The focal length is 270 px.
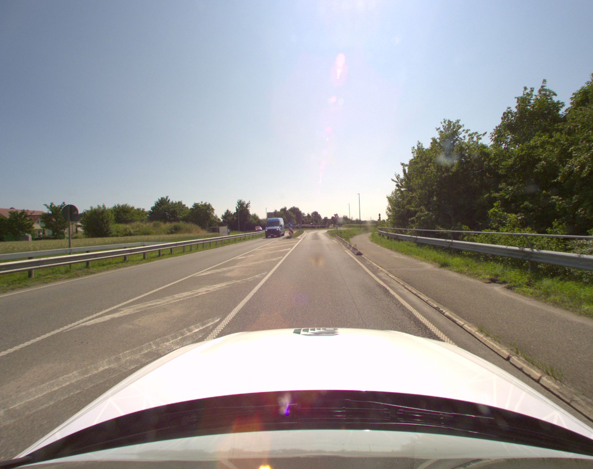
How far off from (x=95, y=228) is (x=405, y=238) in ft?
209

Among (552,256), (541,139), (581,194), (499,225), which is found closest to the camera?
(552,256)

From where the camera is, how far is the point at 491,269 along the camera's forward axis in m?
7.22

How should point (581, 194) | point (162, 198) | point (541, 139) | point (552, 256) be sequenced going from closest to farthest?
point (552, 256)
point (581, 194)
point (541, 139)
point (162, 198)

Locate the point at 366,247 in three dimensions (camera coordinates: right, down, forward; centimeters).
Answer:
(443, 81, 1691)

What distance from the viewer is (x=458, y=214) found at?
1386cm

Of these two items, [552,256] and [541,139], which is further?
[541,139]

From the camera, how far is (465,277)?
715 cm

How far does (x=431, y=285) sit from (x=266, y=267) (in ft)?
18.4

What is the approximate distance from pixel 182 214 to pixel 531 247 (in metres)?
78.6

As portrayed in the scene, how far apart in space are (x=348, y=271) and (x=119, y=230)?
66086mm

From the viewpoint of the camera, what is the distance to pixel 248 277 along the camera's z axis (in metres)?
8.12

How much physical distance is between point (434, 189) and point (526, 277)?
972 centimetres

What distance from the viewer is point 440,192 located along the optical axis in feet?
55.0

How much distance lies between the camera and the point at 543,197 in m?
8.40

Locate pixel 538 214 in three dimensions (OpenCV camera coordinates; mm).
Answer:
(7922, -632, 8485)

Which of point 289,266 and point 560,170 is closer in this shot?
point 560,170

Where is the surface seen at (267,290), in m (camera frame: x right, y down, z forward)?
(-0.67, 1.31, 6.63)

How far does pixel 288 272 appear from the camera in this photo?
350 inches

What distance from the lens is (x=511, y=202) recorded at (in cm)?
1124

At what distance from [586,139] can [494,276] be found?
4385mm

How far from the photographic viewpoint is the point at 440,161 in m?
15.0

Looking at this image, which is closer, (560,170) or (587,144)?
(587,144)
